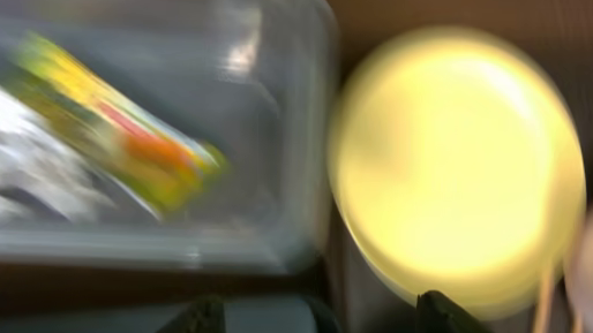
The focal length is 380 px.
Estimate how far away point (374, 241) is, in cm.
25.2
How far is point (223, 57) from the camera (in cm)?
25.8
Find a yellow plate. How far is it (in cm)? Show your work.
Position in the image: (456, 160)
Edges: (393, 41), (525, 304)
Size in pixels = sqrt((525 - 393)^2 + (304 - 41)^2) = 294 px
True size ≈ 21.6 cm
Distance = focal length * true size / size in pixels = 380 * 21.6 / 294 = 27.9 cm
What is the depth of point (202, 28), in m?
0.259
